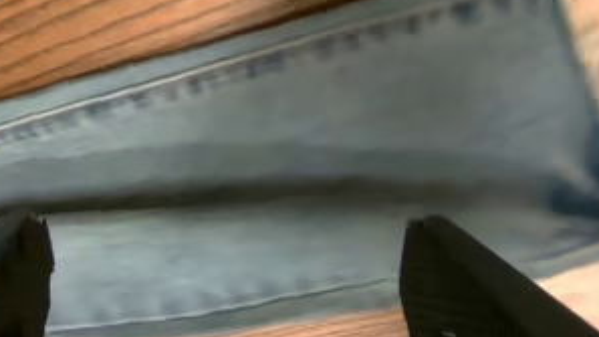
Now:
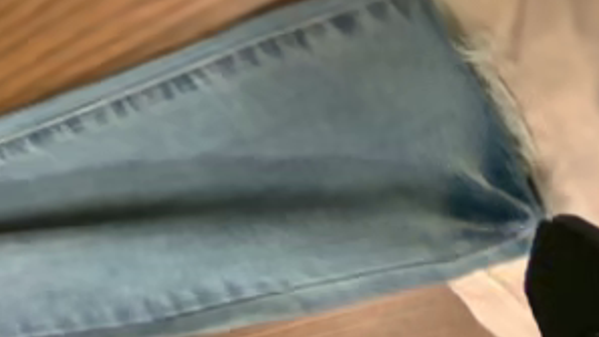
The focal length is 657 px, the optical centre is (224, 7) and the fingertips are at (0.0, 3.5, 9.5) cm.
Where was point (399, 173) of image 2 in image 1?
[495, 168]
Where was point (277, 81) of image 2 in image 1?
[376, 67]
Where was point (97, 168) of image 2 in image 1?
[158, 148]
